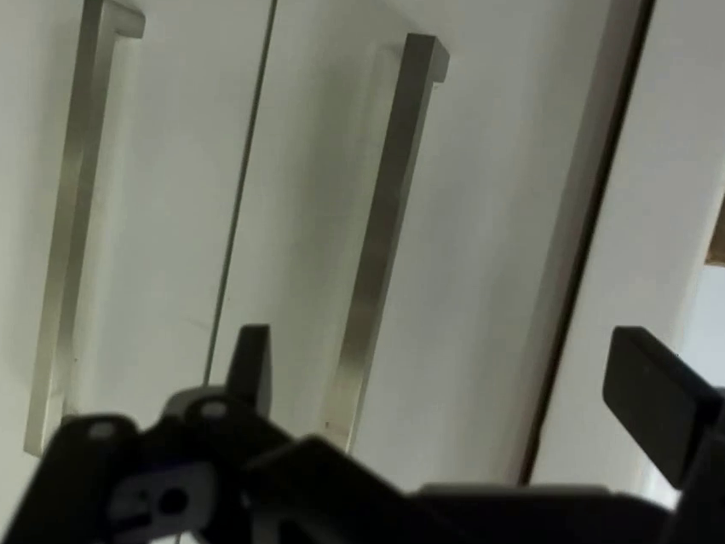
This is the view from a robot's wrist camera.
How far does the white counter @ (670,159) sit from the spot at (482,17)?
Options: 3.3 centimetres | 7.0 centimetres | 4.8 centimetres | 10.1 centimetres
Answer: 10.1 centimetres
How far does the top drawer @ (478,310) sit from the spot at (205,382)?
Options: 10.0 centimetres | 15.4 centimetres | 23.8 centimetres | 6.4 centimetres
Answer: 15.4 centimetres
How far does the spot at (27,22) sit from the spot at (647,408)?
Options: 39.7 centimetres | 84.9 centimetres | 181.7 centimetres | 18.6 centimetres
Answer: 39.7 centimetres
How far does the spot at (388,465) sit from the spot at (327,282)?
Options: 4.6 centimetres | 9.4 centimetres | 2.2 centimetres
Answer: 9.4 centimetres
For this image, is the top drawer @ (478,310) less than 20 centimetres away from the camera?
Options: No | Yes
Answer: No
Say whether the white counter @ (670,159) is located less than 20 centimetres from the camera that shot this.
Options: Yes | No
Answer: No
